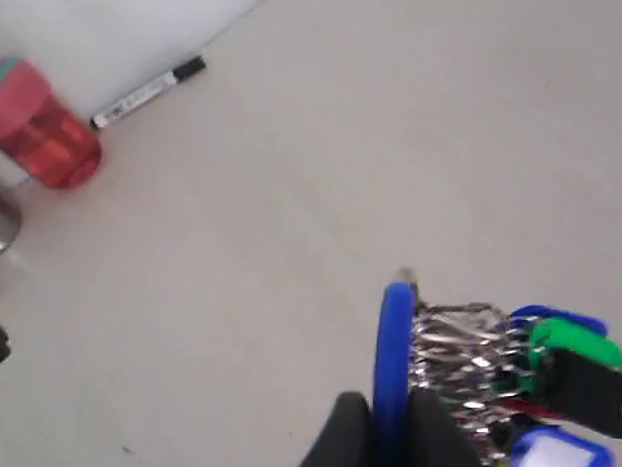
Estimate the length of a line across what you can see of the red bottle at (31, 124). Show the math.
Physical span ≈ 6.9 cm
Edges: (5, 151), (57, 99)
Span in pixels = √((57 - 5)² + (151 - 99)²) = 74 px
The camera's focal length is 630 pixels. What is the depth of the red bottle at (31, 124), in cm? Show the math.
Depth = focal length · physical span / span in pixels = 630 · 6.9 / 74 = 58.7 cm
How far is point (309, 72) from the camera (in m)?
0.632
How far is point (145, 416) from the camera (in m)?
0.448
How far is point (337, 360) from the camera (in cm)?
42.0
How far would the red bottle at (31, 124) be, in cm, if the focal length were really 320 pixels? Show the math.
Depth = focal length · physical span / span in pixels = 320 · 6.9 / 74 = 29.8 cm
